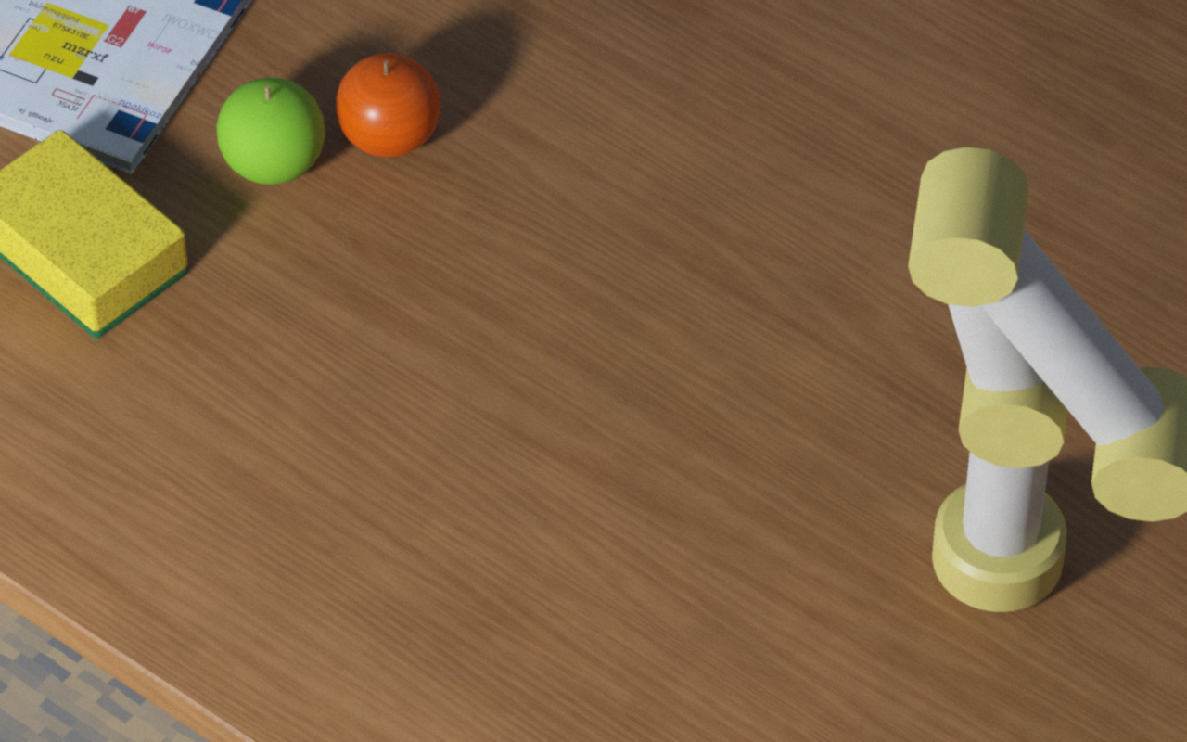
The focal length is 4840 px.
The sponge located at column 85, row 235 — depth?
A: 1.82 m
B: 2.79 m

B

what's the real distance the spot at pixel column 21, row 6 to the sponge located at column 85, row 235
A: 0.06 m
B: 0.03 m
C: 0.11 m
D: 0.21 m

D

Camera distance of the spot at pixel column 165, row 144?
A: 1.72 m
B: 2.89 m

B

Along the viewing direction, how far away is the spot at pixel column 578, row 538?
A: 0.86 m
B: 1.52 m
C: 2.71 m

C

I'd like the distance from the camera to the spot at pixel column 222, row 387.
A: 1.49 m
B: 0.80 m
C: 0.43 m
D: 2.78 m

D

